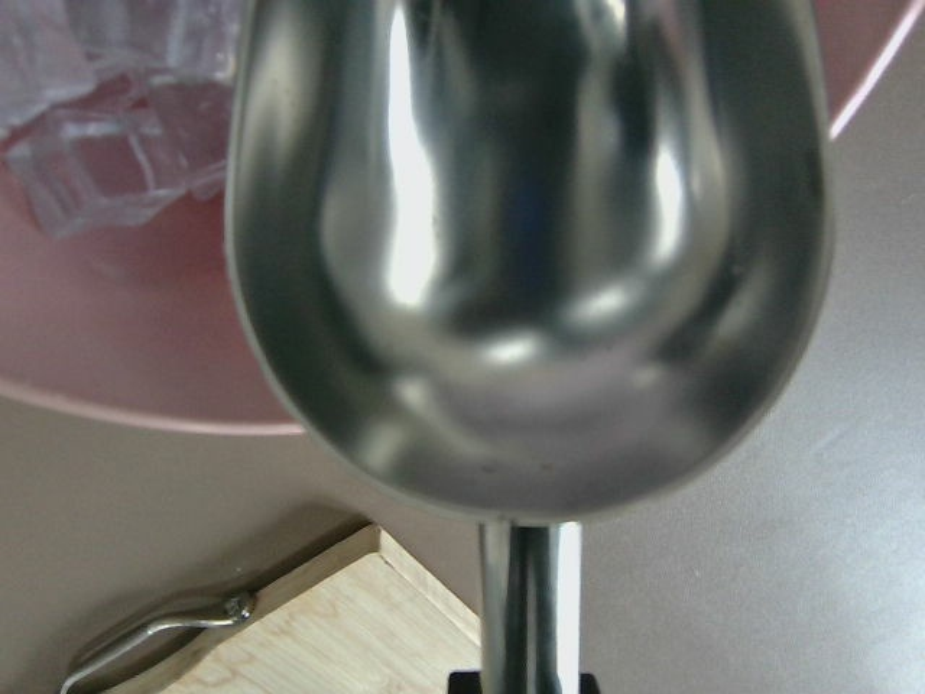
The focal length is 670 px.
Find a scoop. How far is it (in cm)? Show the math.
Position in the image: (528, 224)
Edges: (256, 347), (801, 347)
Apparent span = 801 − 256 = 545 px
Real span ≈ 11.7 cm
Distance from the camera = focal length × real span / apparent span = 670 × 11.7 / 545 = 14.4 cm
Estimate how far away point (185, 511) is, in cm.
25.2
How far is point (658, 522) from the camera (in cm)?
29.6
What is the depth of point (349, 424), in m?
0.120
